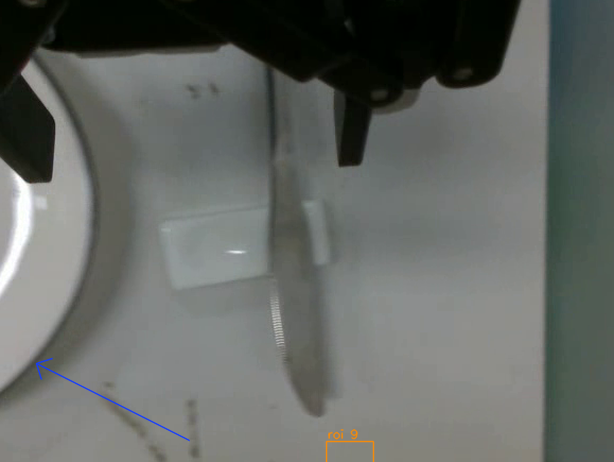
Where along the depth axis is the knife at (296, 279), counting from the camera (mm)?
About 311 mm from the camera.
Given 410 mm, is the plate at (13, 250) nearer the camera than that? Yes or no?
yes
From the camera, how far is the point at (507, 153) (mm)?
Roughly 338 mm from the viewpoint.
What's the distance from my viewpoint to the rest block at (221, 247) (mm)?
293 mm or so.
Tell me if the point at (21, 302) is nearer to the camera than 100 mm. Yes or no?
no
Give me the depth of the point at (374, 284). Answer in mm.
Estimated at 322 mm.
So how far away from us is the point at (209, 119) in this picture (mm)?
About 297 mm.
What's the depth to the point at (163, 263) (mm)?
Somewhere near 294 mm.
